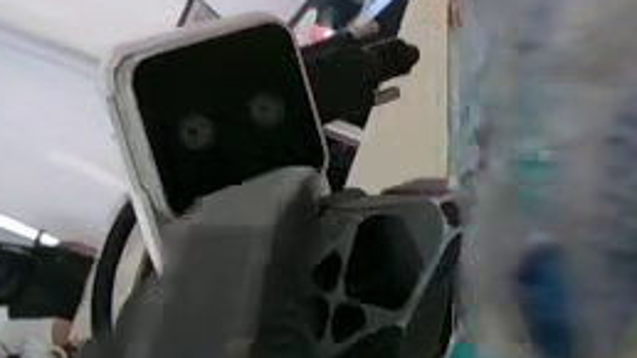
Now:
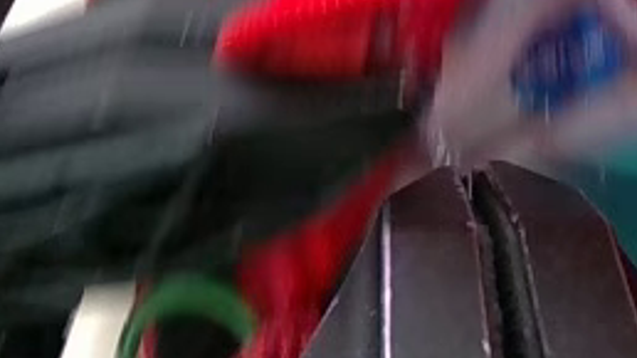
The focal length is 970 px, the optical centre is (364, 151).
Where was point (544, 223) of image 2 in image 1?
on the gripper
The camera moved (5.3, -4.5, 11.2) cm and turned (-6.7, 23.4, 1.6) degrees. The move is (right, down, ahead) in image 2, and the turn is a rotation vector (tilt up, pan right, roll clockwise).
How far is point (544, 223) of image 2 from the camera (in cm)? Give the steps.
In image 1: it moves with the camera, so can't triangulate
Depth by eye ≈ 7.3 cm
